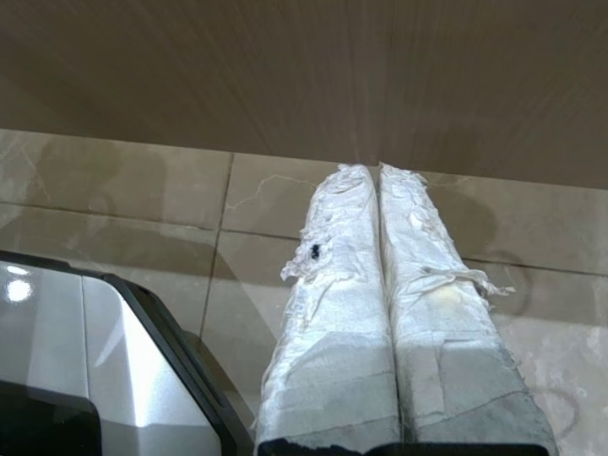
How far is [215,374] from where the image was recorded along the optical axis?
622mm

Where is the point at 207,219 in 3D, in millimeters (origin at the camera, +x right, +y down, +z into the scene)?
(-116, -11, 659)

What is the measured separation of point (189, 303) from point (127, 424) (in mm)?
260

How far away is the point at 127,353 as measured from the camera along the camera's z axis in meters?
0.397

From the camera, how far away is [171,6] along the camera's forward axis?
241 millimetres

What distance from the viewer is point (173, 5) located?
0.240 metres

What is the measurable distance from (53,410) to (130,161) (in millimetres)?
362

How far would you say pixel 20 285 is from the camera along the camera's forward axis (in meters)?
0.416

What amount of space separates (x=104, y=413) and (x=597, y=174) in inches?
15.35

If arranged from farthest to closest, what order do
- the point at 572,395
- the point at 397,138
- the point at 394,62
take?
the point at 572,395 > the point at 397,138 > the point at 394,62

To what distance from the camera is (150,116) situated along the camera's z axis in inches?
14.94

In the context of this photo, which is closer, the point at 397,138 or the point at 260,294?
the point at 397,138

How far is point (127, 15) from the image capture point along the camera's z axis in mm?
254

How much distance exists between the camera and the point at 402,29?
23.3 centimetres

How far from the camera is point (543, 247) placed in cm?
60.2

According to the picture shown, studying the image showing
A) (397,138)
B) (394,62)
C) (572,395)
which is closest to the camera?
(394,62)

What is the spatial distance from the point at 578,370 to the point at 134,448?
17.97 inches

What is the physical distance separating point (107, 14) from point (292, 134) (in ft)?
0.498

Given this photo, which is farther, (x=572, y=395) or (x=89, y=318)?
(x=572, y=395)

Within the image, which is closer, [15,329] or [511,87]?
[511,87]

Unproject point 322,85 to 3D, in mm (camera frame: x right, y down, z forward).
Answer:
(10, -79, 297)

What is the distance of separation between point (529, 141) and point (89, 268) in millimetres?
531

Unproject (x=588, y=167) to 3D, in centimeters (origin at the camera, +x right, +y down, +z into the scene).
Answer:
(19.5, -4.1, 36.1)
